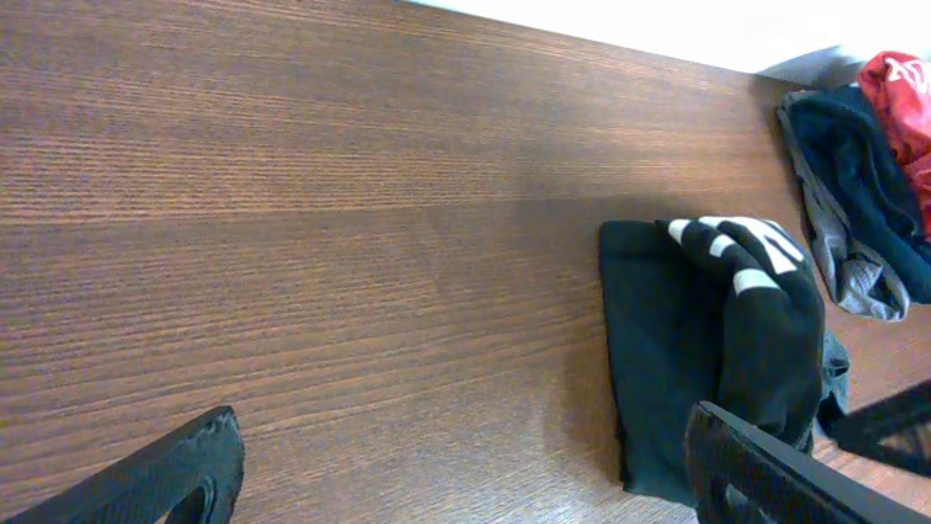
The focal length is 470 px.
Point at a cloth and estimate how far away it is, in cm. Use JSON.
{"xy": [867, 291], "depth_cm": 49.3}
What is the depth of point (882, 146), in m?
0.479
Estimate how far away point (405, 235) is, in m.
0.270
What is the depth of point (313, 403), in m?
0.220
